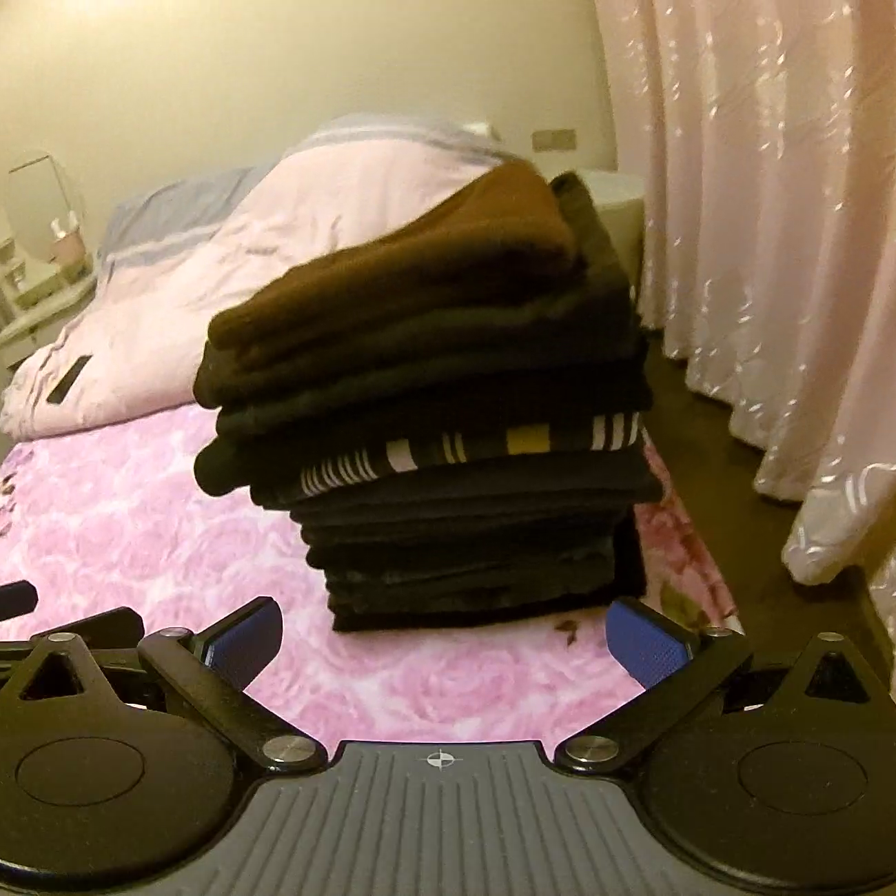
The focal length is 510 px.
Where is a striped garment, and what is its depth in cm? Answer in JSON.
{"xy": [607, 433], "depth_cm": 34.9}
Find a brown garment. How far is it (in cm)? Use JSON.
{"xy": [500, 228], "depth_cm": 27.1}
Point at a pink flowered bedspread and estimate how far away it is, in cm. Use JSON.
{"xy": [102, 517], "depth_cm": 78.2}
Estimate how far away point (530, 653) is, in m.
0.483
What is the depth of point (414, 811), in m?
0.048
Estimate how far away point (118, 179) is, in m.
1.537
